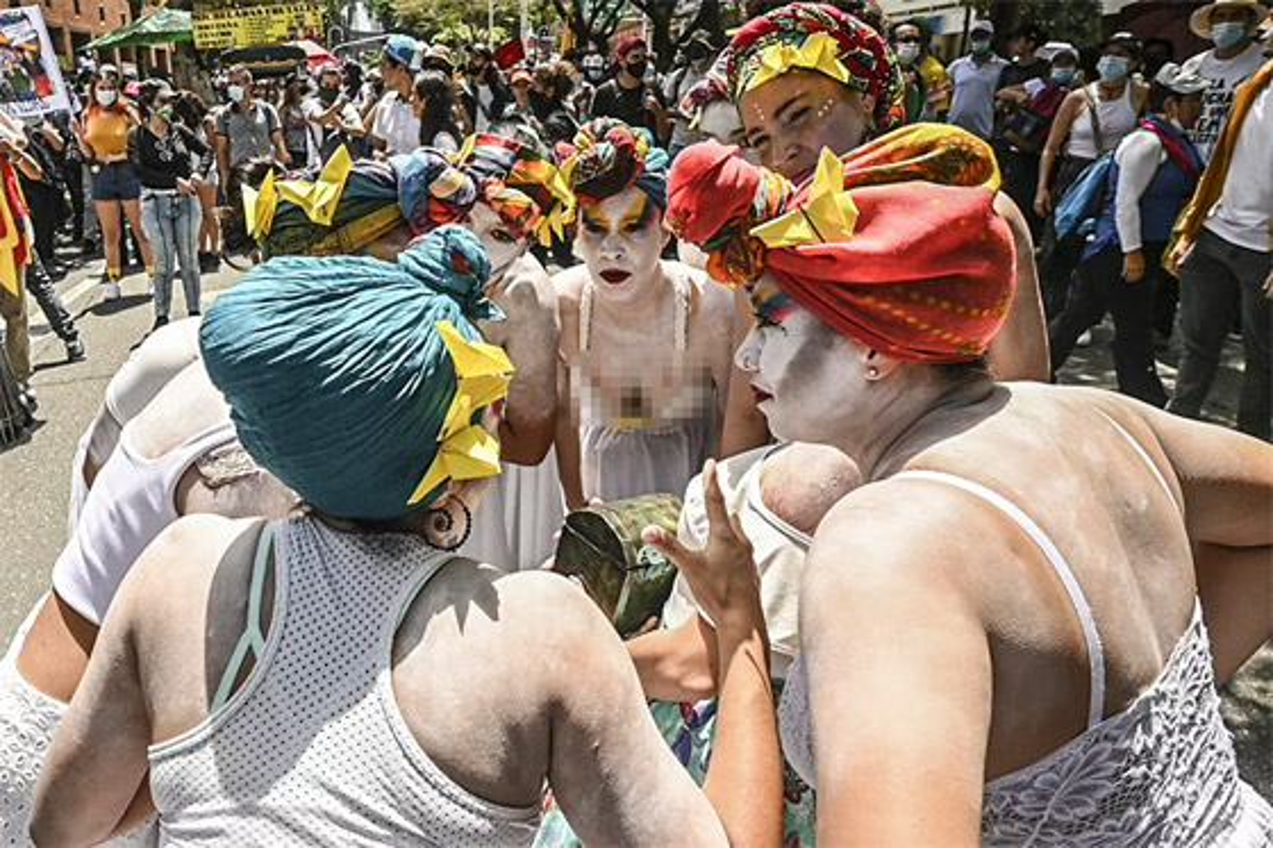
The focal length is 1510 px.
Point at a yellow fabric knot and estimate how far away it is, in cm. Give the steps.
Location: (464, 405)
Endpoints: (455, 478), (480, 342)
Span in pixels = sqrt((480 - 455)^2 + (478 - 342)^2) = 138 px
Actual span ≈ 15.7 cm
Depth = focal length * actual span / span in pixels = 1510 * 15.7 / 138 = 171.8 cm
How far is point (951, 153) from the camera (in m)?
1.866
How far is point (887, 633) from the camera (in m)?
1.520
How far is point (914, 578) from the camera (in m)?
1.545
